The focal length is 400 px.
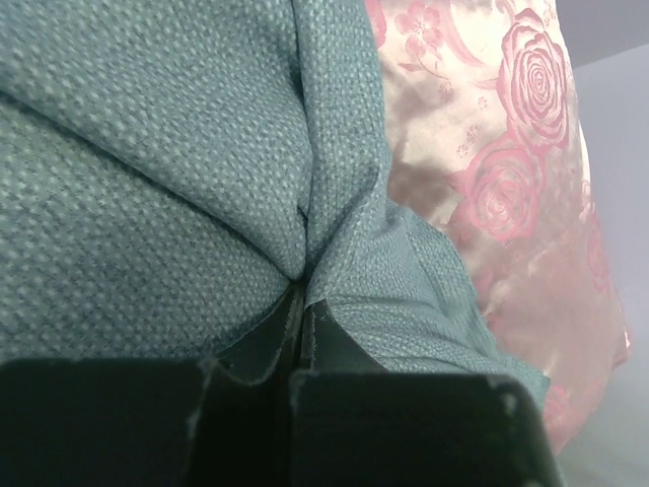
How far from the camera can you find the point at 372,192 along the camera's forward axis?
0.474ft

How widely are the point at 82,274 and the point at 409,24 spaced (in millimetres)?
311

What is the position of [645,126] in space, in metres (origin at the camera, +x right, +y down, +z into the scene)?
(0.522, -0.194, 0.636)

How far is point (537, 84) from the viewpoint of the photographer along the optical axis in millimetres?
374

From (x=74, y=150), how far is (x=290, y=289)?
2.99 inches

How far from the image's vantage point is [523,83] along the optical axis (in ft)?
1.194

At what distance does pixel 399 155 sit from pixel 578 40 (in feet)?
1.654

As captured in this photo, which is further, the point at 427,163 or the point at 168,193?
the point at 427,163

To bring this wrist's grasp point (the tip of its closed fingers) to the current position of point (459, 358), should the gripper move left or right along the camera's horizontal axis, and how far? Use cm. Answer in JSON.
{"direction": "right", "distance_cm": 6.3}

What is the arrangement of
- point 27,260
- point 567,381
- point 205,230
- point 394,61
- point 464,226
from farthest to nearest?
point 567,381, point 464,226, point 394,61, point 205,230, point 27,260

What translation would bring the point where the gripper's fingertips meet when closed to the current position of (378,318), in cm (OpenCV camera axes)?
(2.7, 1.0, 0.3)

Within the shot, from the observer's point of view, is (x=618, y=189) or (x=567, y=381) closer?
(x=567, y=381)

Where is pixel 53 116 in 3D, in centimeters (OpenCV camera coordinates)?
(-6.7, -3.2, 9.8)

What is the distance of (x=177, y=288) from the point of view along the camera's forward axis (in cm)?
11.8

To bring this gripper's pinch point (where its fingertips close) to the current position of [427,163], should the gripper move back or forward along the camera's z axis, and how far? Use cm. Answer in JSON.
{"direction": "forward", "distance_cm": 20.6}

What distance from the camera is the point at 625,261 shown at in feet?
2.128

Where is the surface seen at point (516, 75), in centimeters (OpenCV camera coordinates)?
(17.7, -15.6, 35.9)

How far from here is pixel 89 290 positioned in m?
0.104

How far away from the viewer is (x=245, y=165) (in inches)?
4.71

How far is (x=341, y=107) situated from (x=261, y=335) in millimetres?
87

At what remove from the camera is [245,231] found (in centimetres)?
12.5

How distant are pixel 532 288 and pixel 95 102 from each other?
42.6cm

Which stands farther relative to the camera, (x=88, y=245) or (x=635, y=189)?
(x=635, y=189)

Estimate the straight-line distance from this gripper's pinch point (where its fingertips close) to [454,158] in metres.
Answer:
0.255

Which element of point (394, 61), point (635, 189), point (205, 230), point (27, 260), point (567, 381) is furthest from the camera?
point (635, 189)

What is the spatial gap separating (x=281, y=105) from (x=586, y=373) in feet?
1.713

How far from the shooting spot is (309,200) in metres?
0.141
